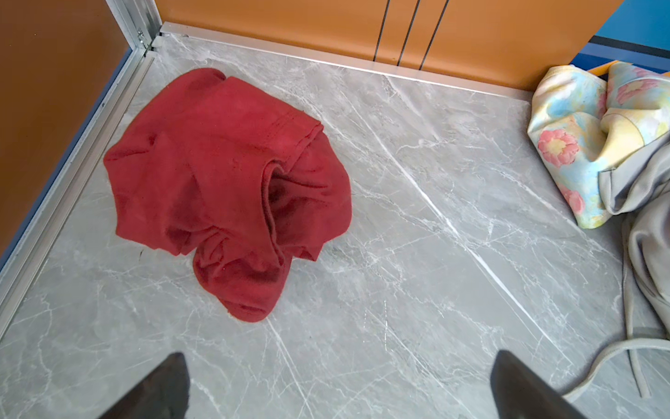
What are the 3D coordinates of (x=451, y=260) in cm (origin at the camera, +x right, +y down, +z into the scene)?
(12.3, 4.9, 32.7)

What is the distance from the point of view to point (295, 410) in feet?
0.86

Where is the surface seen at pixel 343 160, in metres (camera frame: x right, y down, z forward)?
(0.010, -0.054, 0.363)

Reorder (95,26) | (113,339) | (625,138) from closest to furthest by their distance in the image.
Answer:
(113,339)
(625,138)
(95,26)

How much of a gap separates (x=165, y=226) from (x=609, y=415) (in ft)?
1.33

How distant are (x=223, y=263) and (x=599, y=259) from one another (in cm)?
39.9

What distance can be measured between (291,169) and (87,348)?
219 millimetres

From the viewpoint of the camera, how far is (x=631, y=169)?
314 mm

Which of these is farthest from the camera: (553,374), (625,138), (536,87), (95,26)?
(536,87)

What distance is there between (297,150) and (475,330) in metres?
0.23

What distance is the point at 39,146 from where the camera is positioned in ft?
1.12

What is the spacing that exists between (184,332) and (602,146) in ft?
1.53

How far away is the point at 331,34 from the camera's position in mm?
437

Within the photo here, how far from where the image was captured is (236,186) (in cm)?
20.0

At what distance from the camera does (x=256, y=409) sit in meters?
0.26

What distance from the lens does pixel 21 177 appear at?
12.90 inches

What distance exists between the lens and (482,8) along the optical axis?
38.1cm

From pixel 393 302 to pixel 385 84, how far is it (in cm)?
27.2

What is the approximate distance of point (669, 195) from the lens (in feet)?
1.01

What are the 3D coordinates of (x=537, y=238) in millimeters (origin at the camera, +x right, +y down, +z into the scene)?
(229, 30, 347)

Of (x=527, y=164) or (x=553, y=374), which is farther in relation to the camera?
(x=527, y=164)

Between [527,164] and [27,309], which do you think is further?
[527,164]

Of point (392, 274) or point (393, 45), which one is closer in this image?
point (392, 274)
